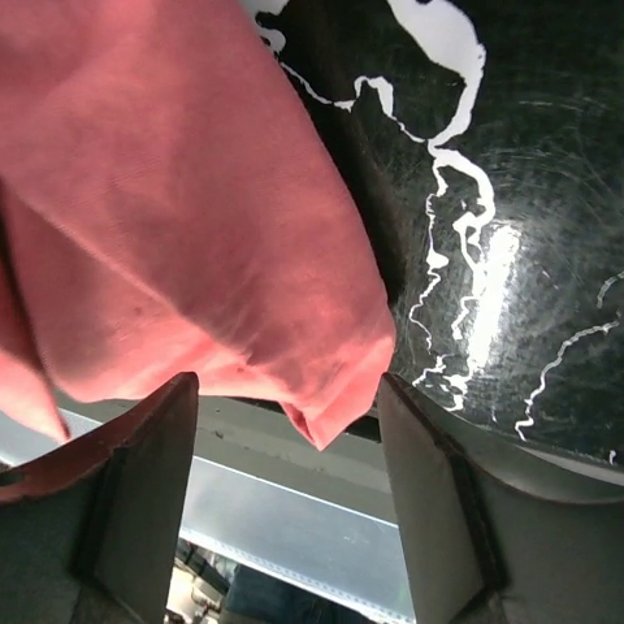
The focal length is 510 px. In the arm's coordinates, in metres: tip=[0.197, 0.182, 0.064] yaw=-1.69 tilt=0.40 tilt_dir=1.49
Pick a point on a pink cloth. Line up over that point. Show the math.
Pink cloth: pixel (181, 220)
Going straight down, the gripper lands at: (314, 327)
Error right in the image: about -0.034 m
Error up in the image: about 0.041 m
Image right, in the arm's axes = (cos(yaw), sin(yaw)) = (cos(-1.69), sin(-1.69)) = (-0.119, -0.993)
Image up, in the arm's axes = (-sin(yaw), cos(yaw)) = (0.993, -0.119)
Move = error right * image right + error up * image up = -0.034 * (-0.119, -0.993) + 0.041 * (0.993, -0.119) = (0.045, 0.029) m
New position = tip + move = (0.197, 0.182) + (0.045, 0.029) = (0.242, 0.211) m
Length of the move = sqrt(0.045^2 + 0.029^2) = 0.054 m
Lined up before moving (within 0.02 m)? 0.054 >= 0.02, so no
